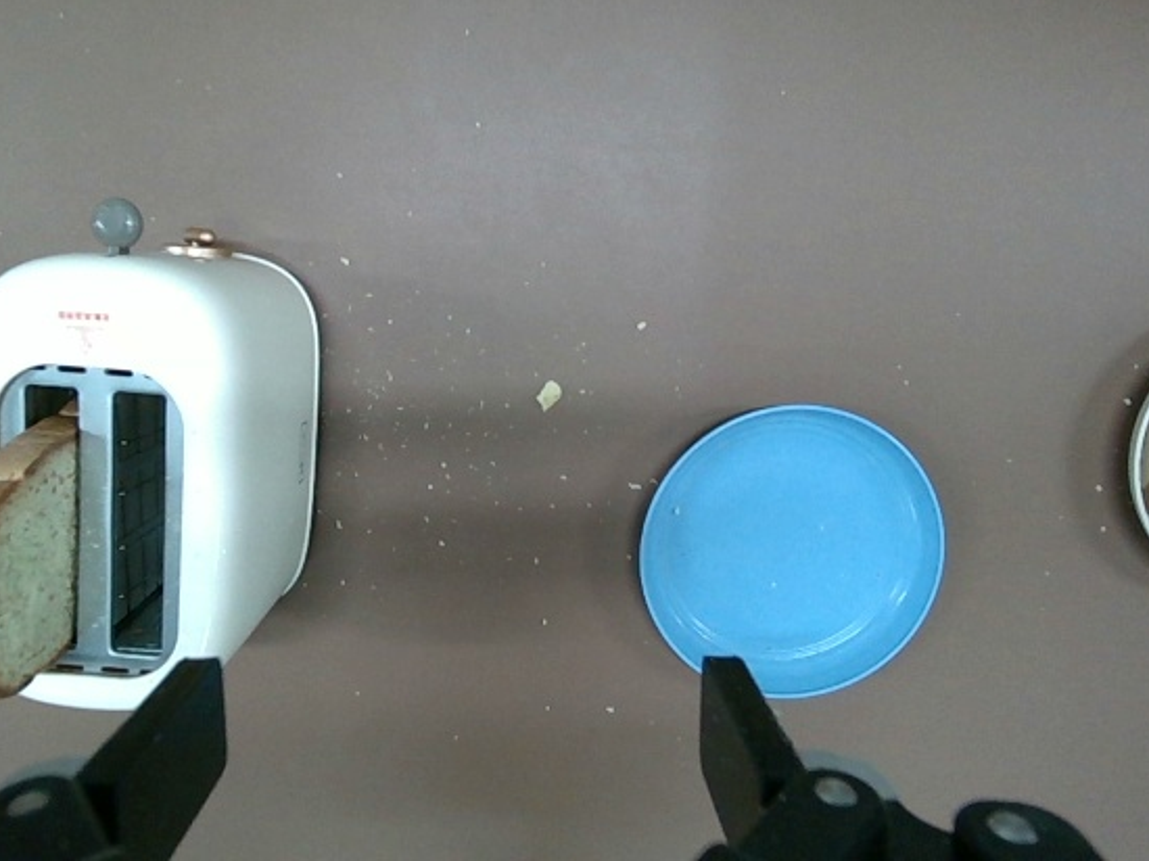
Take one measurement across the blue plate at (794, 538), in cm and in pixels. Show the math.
Real span ≈ 19.6 cm
Opposite edges: (654, 495), (933, 601)
Apparent span = √((933 - 654)² + (601 - 495)²) = 298 px
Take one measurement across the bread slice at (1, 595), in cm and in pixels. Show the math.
Real span ≈ 10.2 cm
Opposite edges: (1, 450), (1, 696)
Apparent span = 696 - 450 = 246 px
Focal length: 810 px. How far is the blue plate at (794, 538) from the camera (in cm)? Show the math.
Depth = focal length × real span / apparent span = 810 × 19.6 / 298 = 53.3 cm
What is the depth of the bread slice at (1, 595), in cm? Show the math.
Depth = focal length × real span / apparent span = 810 × 10.2 / 246 = 33.6 cm
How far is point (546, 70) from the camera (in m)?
0.51
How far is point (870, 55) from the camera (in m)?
0.50
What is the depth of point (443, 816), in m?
0.57
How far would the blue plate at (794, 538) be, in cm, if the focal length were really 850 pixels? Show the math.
Depth = focal length × real span / apparent span = 850 × 19.6 / 298 = 55.9 cm
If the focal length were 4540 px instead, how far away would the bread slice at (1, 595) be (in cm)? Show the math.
Depth = focal length × real span / apparent span = 4540 × 10.2 / 246 = 188.2 cm
